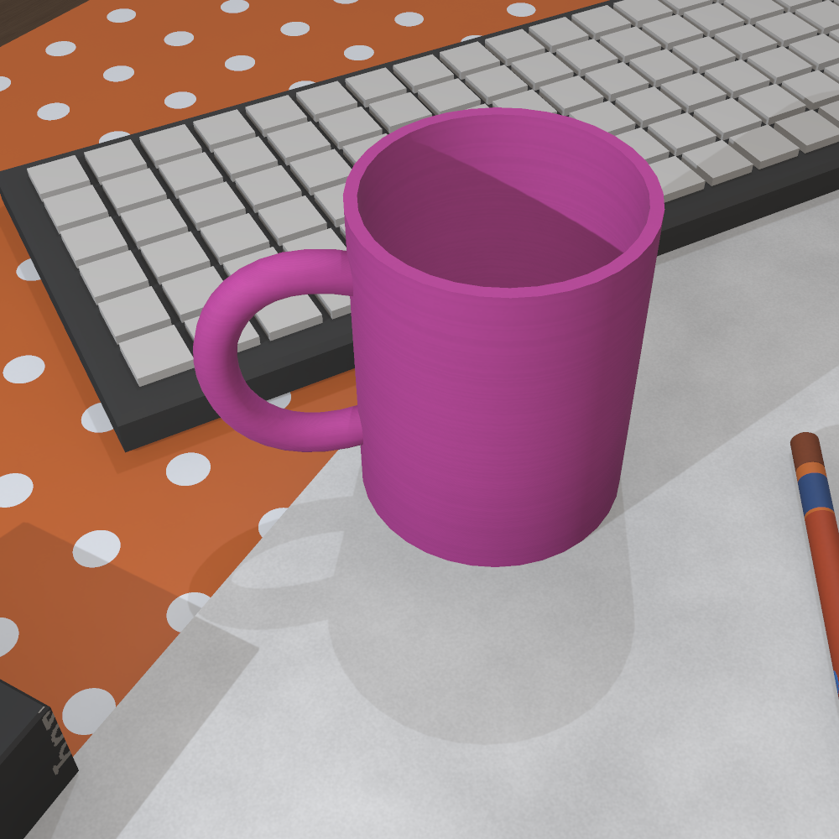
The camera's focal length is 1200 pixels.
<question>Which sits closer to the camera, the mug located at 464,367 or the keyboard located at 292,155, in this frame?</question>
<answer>mug</answer>
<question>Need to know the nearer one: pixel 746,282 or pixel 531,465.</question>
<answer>pixel 531,465</answer>
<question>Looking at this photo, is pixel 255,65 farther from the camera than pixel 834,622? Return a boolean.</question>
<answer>True</answer>
